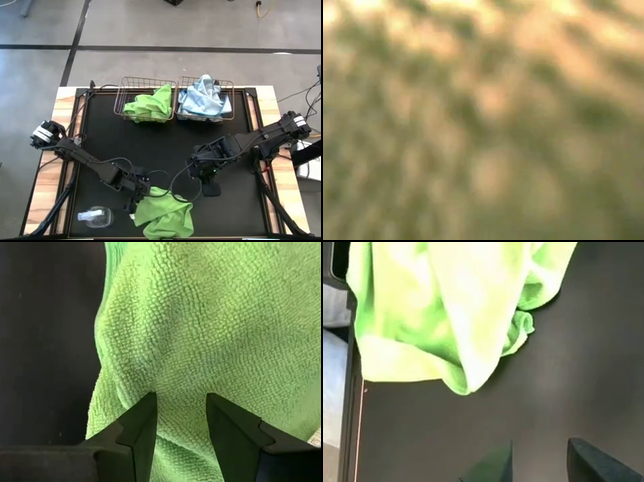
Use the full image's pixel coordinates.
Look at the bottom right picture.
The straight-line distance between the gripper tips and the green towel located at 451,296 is 18.1 cm.
